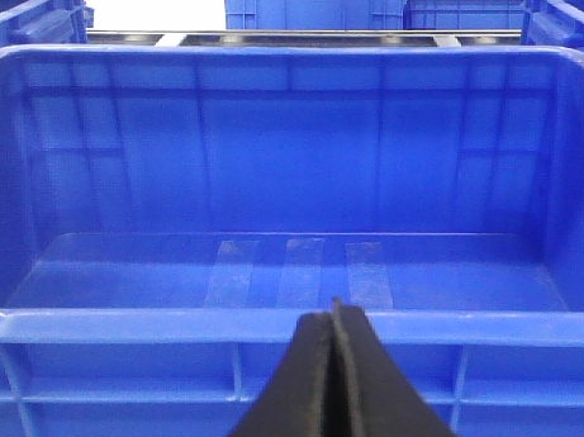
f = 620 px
The surface at 357,53 is how far from the camera?
A. 79.0 centimetres
B. 42.3 centimetres

B

How far is the empty box at pixel 299,150 from the surface at 305,412?
A. 38.7 centimetres
B. 150.8 centimetres
C. 19.6 centimetres
D. 76.4 centimetres

A

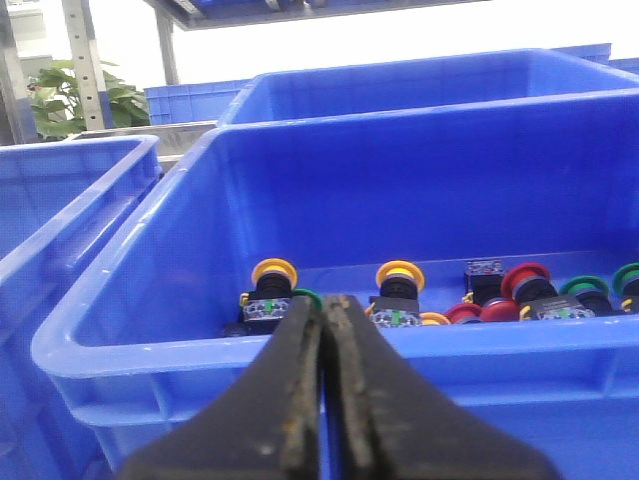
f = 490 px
The surface at 133,365 is how far from the camera?
A. 17.6 centimetres
B. 11.3 centimetres

A

How far is the surface at 362,227 from the red-capped button at pixel 524,280?
A. 31.7 centimetres
B. 16.0 centimetres
C. 22.5 centimetres
D. 44.5 centimetres

B

